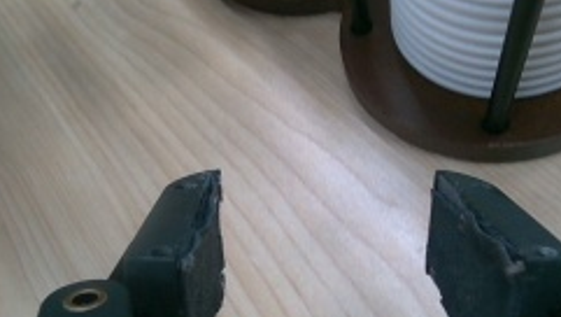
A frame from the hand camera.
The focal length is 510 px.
1. Determine whether the surface at (22, 131) is located at a distance greater than 40 centimetres from the camera. Answer yes or no.
No.
2. In three-dimensional space, how far apart are the surface at (91, 19) and the surface at (541, 182) in cm?
21.7 centimetres.
3. how far away is the surface at (236, 54) from the camera in this shot
I need it in cm.
22.1 centimetres.
